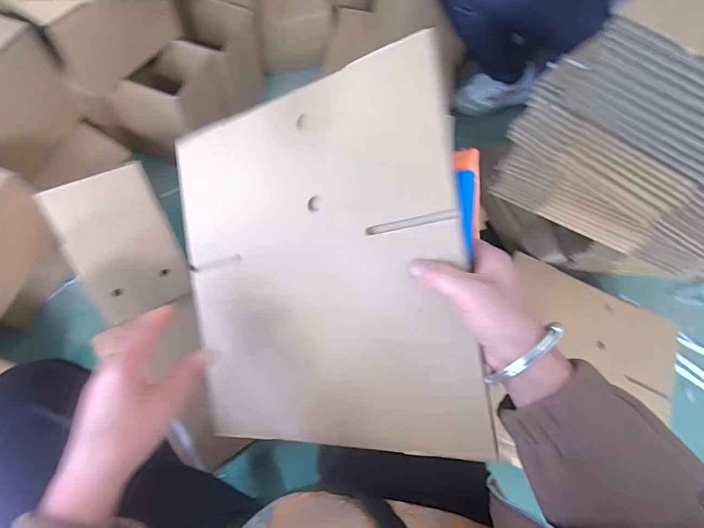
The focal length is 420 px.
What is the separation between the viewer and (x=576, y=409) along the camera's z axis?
28.8 cm

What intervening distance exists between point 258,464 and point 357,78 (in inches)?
28.26

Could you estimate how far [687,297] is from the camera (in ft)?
3.449

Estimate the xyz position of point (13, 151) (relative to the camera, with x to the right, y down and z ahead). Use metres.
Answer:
(-0.656, -0.219, 0.803)

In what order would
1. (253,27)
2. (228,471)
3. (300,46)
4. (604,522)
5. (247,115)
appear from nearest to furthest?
(604,522) < (247,115) < (228,471) < (253,27) < (300,46)

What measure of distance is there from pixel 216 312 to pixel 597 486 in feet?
1.274

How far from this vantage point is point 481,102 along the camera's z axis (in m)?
1.211

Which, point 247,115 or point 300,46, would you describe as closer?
point 247,115

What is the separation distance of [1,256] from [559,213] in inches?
36.82

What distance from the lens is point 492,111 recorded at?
4.030 ft

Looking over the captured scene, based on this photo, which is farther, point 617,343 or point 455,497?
point 617,343

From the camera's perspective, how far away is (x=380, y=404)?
38.7cm

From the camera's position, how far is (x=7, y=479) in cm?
40.9

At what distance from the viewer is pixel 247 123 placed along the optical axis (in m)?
0.443

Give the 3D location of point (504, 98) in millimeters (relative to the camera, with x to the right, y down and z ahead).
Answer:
(430, -469, 1179)

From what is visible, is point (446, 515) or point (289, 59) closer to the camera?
point (446, 515)

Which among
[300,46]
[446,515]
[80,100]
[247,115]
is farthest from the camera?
[300,46]

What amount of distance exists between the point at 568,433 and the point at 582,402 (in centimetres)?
2.4

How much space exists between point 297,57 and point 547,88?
844 millimetres

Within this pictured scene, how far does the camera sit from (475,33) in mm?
1133

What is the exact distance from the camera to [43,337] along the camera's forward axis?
2.915ft

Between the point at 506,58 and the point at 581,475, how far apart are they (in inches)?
44.14

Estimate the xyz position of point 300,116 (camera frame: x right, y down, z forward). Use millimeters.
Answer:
(-50, -145, 407)
